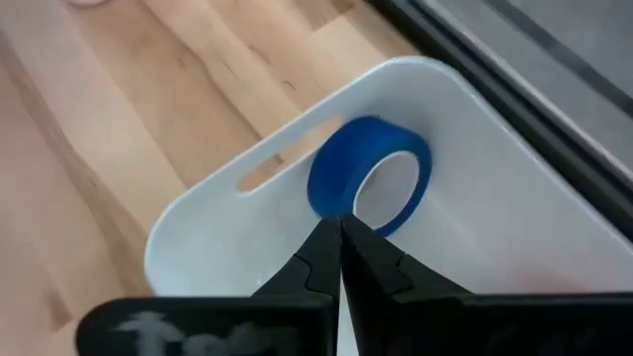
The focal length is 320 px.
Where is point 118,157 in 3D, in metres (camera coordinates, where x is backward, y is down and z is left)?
(-0.205, -0.012, 0.127)

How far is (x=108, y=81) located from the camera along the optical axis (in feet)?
0.73

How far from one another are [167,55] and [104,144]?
0.08m

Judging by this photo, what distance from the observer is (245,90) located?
0.22m

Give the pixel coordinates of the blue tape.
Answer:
(371, 179)

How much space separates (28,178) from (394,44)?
0.26 m

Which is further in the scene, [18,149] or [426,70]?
[18,149]

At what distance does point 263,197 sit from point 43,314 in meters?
0.14

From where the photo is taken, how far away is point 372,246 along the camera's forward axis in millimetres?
80

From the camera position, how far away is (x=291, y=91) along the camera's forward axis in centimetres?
22.3

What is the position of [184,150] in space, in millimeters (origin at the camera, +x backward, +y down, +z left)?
(-207, -17, 85)

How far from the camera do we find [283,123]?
214 mm

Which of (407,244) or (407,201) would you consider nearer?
(407,201)

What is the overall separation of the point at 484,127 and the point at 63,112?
10.02 inches

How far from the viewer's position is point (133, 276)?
0.18 metres

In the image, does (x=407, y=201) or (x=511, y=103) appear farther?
(x=511, y=103)

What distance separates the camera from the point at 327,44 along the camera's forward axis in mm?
235

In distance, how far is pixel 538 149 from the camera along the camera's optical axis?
204 mm
